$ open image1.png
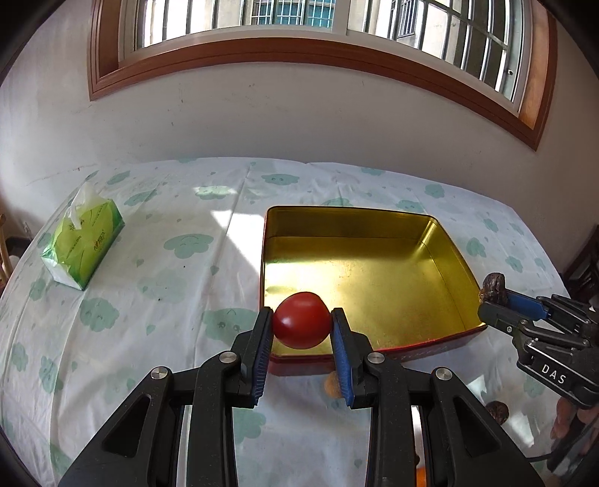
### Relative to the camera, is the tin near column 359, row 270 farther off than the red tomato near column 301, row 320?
yes

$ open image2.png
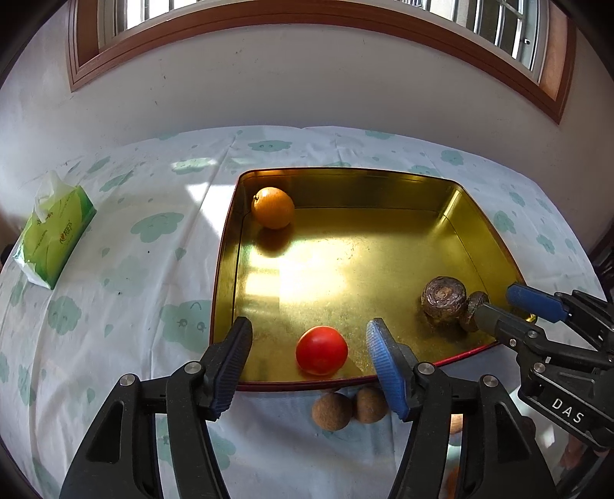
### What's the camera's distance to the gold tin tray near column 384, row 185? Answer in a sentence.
I'd estimate 224 mm.

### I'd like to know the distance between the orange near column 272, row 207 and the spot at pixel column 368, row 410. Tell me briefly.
~171 mm

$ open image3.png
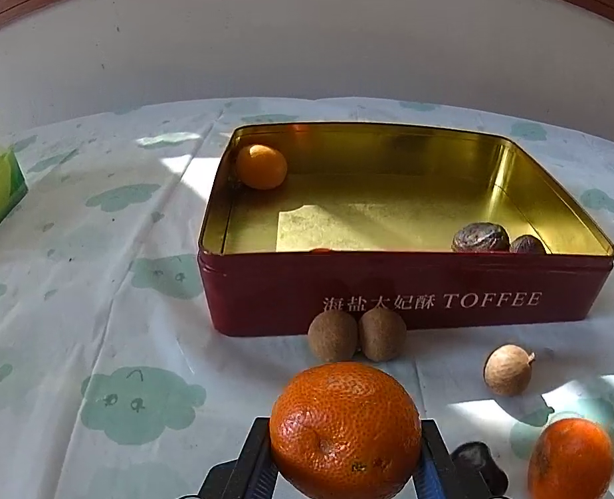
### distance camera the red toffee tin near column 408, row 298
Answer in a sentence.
It's 196 mm away.

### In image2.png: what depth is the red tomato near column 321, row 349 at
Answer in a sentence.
I'd say 129 mm.

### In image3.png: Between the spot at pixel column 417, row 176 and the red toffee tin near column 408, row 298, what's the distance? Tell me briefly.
Looks like 185 mm.

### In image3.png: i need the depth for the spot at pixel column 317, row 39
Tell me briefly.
About 602 mm.

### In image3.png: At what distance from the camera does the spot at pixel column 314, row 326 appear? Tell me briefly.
188 mm.

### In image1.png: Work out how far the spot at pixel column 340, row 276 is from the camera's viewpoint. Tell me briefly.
About 263 mm.

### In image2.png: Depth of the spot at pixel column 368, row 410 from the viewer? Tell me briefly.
Around 112 mm.

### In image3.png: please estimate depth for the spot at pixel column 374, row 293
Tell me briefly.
Roughly 193 mm.

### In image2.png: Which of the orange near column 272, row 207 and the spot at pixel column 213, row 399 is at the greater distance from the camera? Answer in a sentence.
The orange near column 272, row 207 sits farther back.

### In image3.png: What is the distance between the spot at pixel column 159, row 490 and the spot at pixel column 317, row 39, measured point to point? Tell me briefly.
641 mm or so.

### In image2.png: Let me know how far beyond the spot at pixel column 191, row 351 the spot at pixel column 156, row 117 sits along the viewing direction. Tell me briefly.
Around 293 mm deeper.

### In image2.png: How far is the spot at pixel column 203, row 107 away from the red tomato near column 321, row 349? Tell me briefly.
Estimated: 581 mm.

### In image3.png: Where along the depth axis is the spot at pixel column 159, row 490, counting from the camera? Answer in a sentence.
The depth is 139 mm.

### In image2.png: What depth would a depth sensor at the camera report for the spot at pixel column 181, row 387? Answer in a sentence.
The camera is 61 mm from the spot at pixel column 181, row 387.

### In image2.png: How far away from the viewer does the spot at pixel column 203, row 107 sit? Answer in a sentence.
Its depth is about 441 mm.

